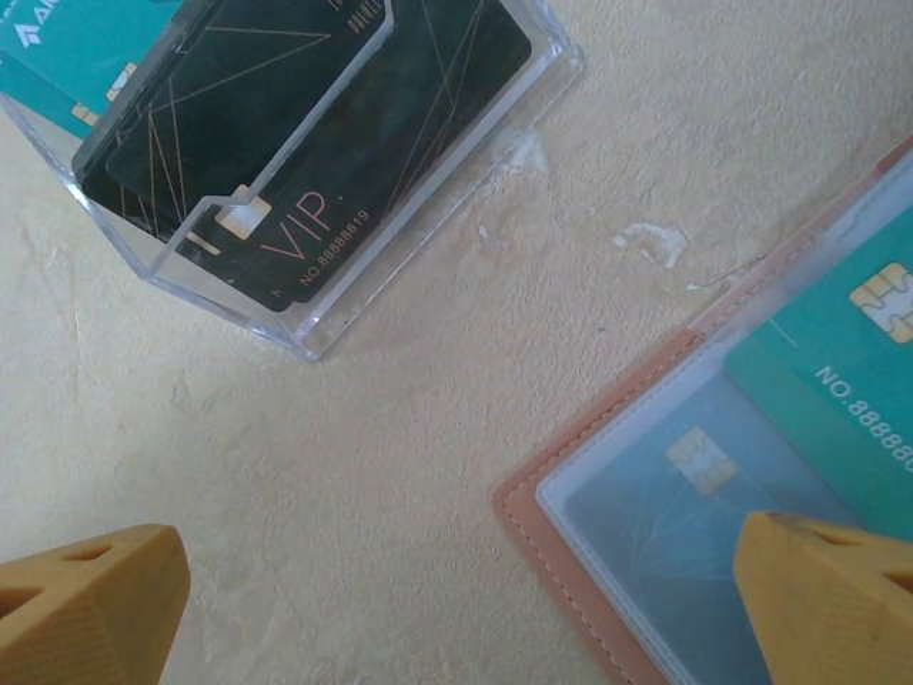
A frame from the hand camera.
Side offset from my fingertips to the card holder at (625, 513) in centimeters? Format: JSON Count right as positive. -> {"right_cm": 3.5}
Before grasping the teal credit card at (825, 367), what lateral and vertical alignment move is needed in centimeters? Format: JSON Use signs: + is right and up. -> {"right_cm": 6.4, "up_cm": 2.6}
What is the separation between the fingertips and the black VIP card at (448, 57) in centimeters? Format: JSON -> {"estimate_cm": 10.0}
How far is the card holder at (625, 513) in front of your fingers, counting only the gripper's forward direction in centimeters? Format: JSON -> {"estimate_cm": 1.8}
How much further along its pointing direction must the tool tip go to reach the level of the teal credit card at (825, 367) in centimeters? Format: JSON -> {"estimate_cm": 1.5}
